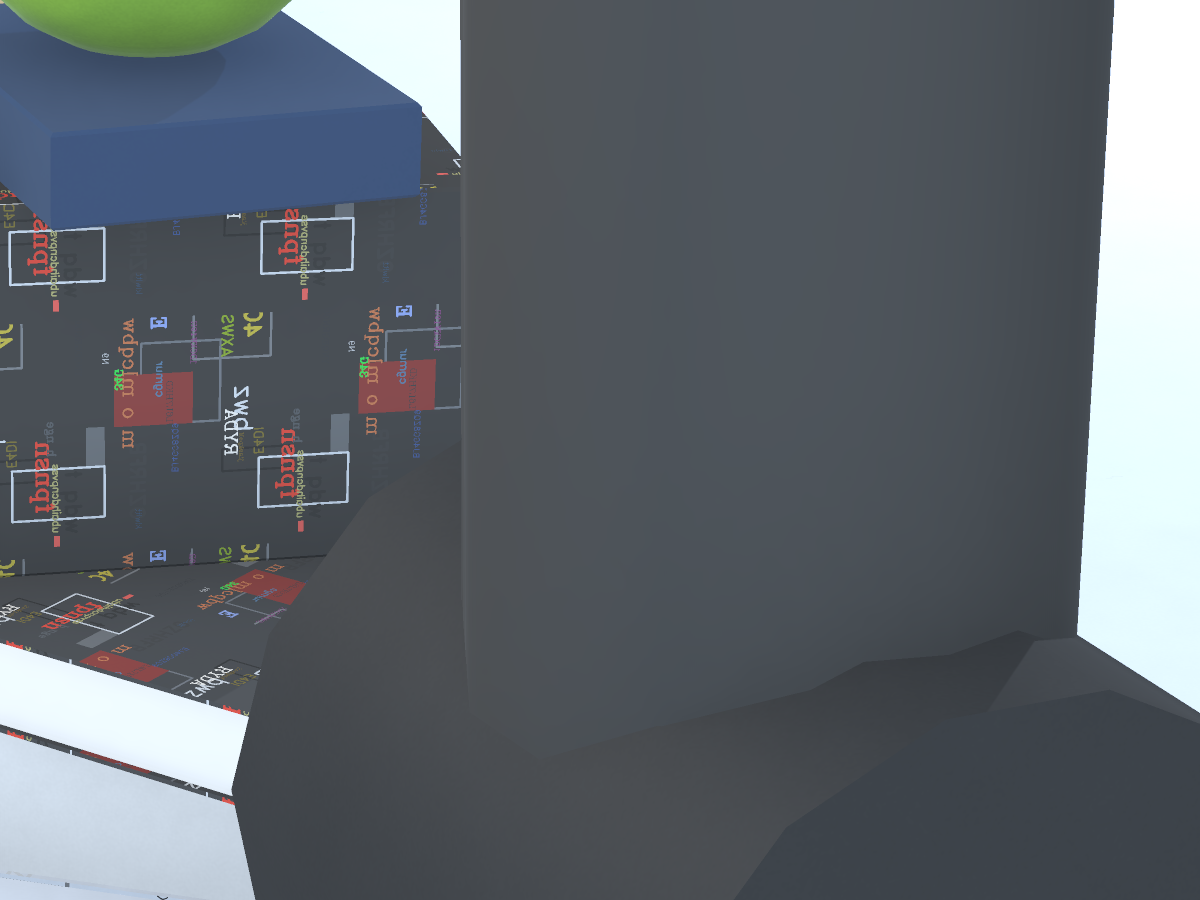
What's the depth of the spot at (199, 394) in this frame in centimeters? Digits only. 84.6
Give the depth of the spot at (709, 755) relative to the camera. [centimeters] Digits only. 48.8
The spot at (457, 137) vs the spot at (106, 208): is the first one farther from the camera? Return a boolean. True
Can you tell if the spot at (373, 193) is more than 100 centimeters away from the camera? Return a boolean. False
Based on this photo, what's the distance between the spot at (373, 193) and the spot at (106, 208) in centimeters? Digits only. 5.8
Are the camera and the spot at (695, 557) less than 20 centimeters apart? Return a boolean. False
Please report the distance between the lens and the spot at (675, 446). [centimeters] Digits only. 48.2
